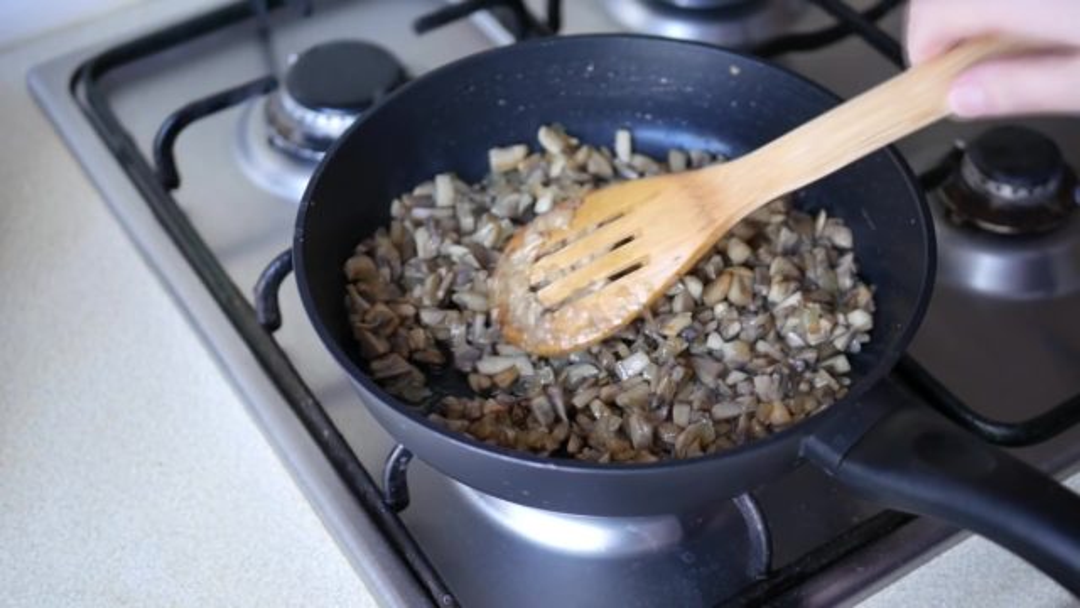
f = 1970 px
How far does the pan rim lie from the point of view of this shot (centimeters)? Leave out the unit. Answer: 67.7
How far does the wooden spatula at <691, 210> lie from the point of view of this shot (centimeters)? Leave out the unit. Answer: 79.4
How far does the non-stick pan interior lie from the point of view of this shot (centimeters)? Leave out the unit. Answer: 88.8
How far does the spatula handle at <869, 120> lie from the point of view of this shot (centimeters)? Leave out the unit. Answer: 74.3
